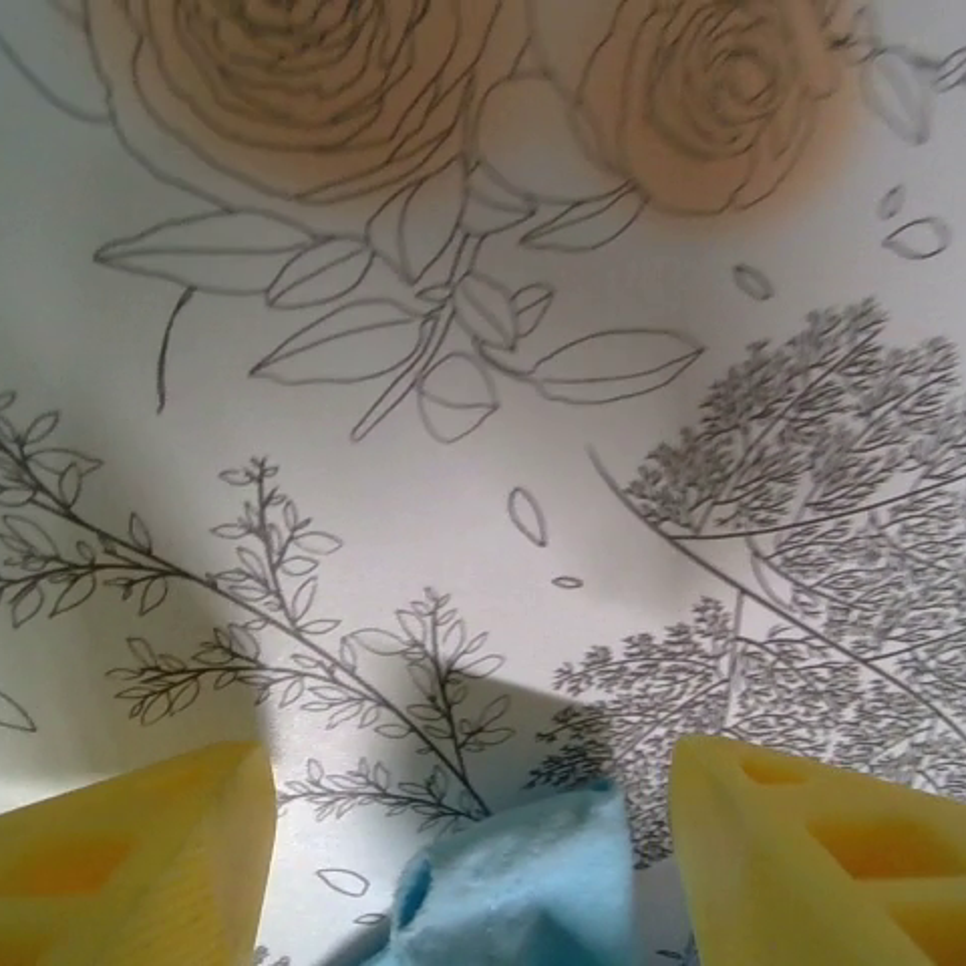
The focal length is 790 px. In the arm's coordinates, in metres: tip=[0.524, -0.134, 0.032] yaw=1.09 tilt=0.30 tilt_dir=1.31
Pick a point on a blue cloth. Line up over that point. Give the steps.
Blue cloth: at (514, 878)
Going straight down, the gripper lands at: (452, 717)
Offset right in the image: about 0.004 m
Offset up in the image: about -0.017 m
Image right, in the arm's axes = (cos(yaw), sin(yaw)) = (cos(1.09), sin(1.09)) = (0.462, 0.887)
Image up, in the arm's axes = (-sin(yaw), cos(yaw)) = (-0.887, 0.462)
Move = offset right * image right + offset up * image up = 0.004 * (0.462, 0.887) + (-0.017) * (-0.887, 0.462) = (0.017, -0.004) m
Target = tip + move = (0.524, -0.134) + (0.017, -0.004) = (0.541, -0.138) m
Length of the move = sqrt(0.017^2 + (-0.004)^2) = 0.017 m
Lined up already (within 0.02 m)? 0.017 < 0.02, so yes
